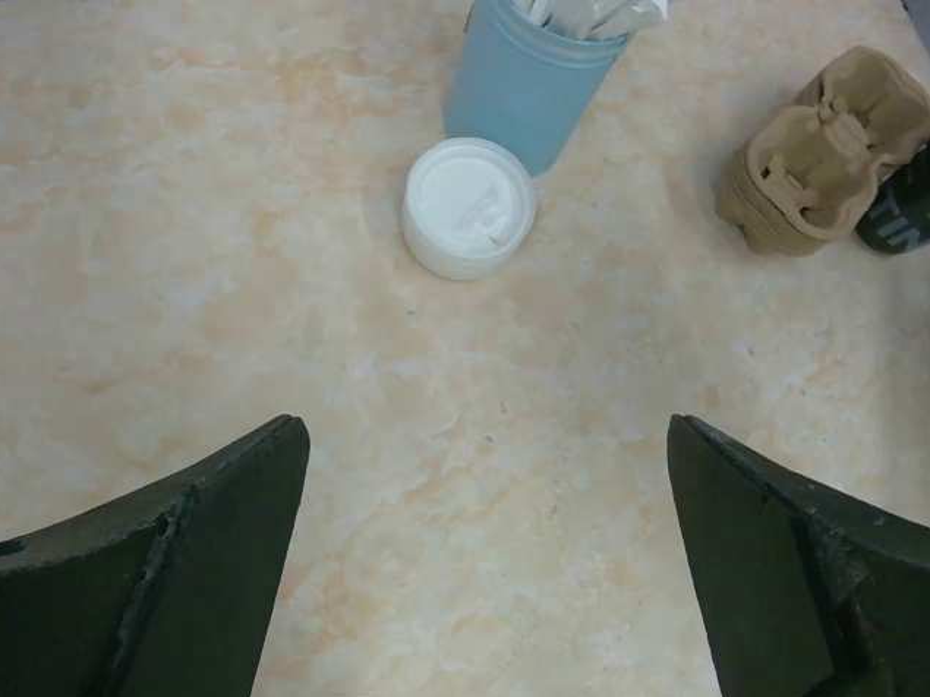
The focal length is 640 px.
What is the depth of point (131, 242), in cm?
43.8
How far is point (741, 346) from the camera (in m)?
0.532
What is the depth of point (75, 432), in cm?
39.6
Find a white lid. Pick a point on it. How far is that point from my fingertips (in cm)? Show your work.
Where the fingertips would meet: at (485, 434), depth ≈ 14.9 cm
White lid: at (467, 211), depth ≈ 45.6 cm
Forward = object depth − fingertip depth = 45.6 − 14.9 = 30.7 cm
Right of the fingertips ≈ -1.2 cm
Down from the fingertips ≈ -12.0 cm
Distance = √(forward² + right² + down²) = √(30.7² + (-1.2)² + (-12.0)²) = 33.0 cm
